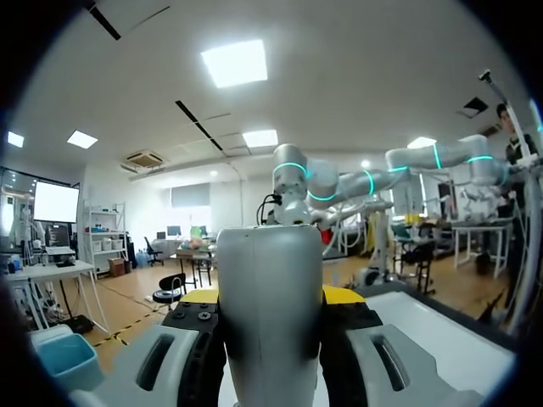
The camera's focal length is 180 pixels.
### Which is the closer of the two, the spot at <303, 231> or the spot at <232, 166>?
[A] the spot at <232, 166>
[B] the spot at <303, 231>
B

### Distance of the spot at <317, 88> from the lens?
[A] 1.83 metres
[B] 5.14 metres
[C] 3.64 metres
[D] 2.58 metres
A

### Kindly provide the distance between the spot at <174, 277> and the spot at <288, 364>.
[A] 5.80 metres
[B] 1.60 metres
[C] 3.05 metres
B

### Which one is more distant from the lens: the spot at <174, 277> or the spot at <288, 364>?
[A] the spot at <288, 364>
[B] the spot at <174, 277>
B

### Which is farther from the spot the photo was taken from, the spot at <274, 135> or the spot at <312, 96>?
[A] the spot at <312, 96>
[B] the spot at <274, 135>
B

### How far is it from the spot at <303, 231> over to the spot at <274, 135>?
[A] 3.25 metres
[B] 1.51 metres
A

